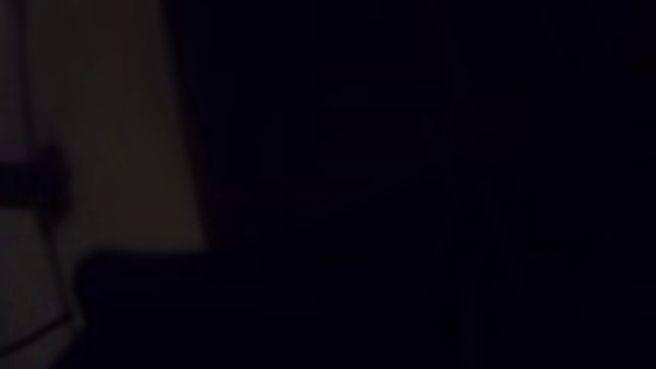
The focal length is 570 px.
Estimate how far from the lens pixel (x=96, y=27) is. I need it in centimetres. Maybe 29.8 centimetres.
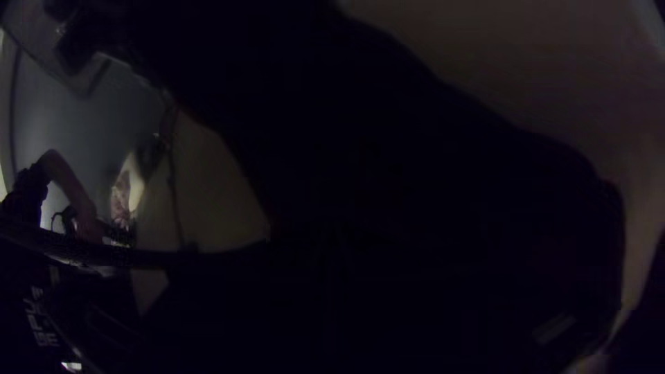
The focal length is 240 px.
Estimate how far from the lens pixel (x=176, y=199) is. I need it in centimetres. Maybe 33.7 centimetres.
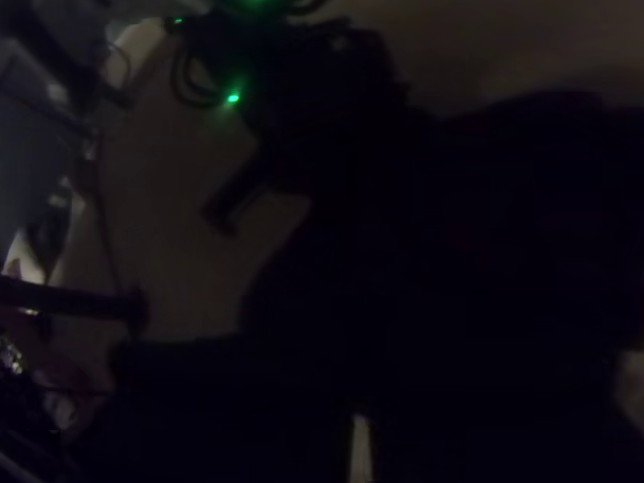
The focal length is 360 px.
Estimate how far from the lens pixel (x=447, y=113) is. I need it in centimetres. Maybe 26.1 centimetres.
